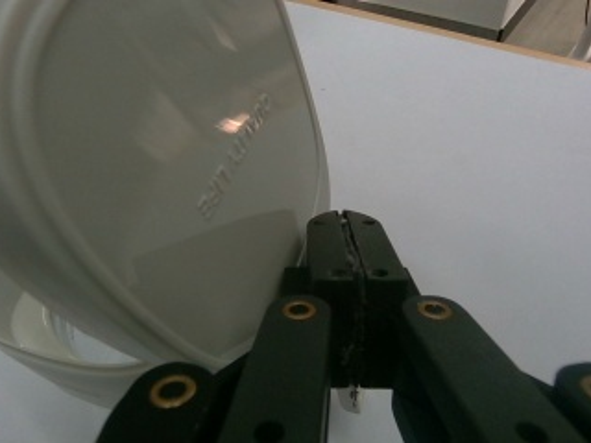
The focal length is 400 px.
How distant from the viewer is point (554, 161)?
259mm

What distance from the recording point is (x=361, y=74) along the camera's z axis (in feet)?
1.134

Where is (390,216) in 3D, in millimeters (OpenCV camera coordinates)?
(58, -3, 244)

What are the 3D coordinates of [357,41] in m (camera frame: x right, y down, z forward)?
(0.060, -0.173, 0.383)

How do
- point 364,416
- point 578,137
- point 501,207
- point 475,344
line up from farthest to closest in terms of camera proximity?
point 578,137
point 501,207
point 364,416
point 475,344

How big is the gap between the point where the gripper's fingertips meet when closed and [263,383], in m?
0.061

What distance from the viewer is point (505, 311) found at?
199 millimetres

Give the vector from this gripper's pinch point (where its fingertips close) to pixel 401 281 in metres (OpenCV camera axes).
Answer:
(0.010, 0.006, -0.032)

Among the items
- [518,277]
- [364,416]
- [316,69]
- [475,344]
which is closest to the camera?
[475,344]

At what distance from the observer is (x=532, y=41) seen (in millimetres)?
1511

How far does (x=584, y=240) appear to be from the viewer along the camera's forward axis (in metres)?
0.219

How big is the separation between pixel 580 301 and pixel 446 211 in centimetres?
8.3

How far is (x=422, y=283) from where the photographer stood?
0.214 m

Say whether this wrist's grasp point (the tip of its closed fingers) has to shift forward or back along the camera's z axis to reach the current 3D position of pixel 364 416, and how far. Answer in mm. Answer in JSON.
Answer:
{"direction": "forward", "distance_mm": 63}

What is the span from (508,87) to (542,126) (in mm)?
51

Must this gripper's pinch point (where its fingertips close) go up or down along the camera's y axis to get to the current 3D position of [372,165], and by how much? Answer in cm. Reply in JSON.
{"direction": "up", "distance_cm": 4.5}

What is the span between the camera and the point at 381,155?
0.279m

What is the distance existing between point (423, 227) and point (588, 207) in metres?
0.099

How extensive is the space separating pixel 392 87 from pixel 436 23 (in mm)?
1484

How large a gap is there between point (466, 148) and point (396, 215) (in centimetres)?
7.9

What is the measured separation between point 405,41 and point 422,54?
0.090 feet

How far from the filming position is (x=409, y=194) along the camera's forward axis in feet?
0.833

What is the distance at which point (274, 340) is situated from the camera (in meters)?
0.064

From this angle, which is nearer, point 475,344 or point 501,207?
point 475,344

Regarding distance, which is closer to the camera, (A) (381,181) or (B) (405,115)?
(A) (381,181)

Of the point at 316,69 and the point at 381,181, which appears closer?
the point at 381,181

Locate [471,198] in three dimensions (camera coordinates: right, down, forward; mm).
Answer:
(110, -14, 247)
